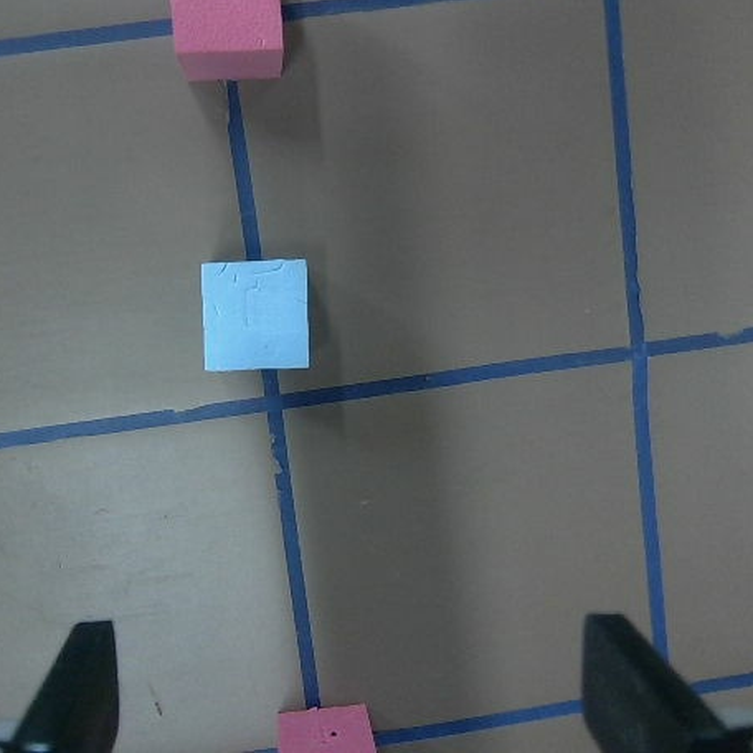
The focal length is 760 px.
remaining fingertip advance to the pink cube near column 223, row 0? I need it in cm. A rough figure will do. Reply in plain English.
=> Close to 27cm.
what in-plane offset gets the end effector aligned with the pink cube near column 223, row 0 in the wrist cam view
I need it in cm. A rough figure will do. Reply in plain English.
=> Roughly 5cm left and 22cm up.
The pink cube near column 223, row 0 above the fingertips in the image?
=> Yes.
